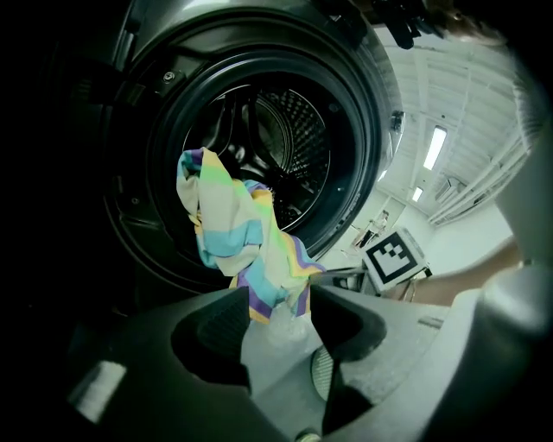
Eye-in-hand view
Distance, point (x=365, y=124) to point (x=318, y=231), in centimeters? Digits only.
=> 26.3
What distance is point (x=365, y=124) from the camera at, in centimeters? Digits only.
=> 18.1
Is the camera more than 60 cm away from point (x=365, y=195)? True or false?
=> False.
